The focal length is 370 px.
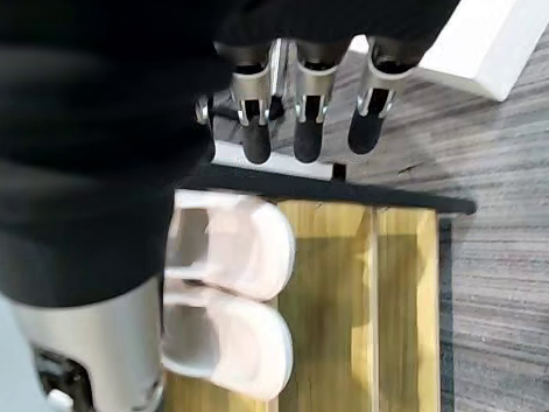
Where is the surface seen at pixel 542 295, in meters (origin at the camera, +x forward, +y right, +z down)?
(0.569, 0.396, 0.135)

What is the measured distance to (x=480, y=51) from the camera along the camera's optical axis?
52.4 centimetres

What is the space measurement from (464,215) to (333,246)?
0.293m

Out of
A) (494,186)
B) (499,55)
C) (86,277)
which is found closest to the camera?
(86,277)

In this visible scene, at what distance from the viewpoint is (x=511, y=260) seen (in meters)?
0.603

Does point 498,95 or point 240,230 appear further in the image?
point 498,95

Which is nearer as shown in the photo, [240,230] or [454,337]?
[240,230]

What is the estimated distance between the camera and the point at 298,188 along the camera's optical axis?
0.344 m

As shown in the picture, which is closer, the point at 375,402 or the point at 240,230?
the point at 240,230

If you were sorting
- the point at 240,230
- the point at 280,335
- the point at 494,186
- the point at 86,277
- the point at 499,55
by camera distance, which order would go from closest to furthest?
the point at 86,277
the point at 280,335
the point at 240,230
the point at 499,55
the point at 494,186

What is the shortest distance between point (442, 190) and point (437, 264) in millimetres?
154

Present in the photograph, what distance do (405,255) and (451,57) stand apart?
296 millimetres

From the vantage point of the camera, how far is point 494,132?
2.076 ft

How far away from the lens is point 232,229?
346 mm

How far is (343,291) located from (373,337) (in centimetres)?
6.7

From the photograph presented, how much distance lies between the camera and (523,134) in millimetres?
605

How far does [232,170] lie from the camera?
29.5 cm

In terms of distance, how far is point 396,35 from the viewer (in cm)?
7.7

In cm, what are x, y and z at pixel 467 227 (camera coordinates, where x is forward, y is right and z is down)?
(65.0, 32.7, 3.7)

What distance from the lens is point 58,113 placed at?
39 mm

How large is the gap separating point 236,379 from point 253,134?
23.9cm

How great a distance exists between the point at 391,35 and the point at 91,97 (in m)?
0.061

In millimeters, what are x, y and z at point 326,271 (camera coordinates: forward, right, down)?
(501, 72, 90)
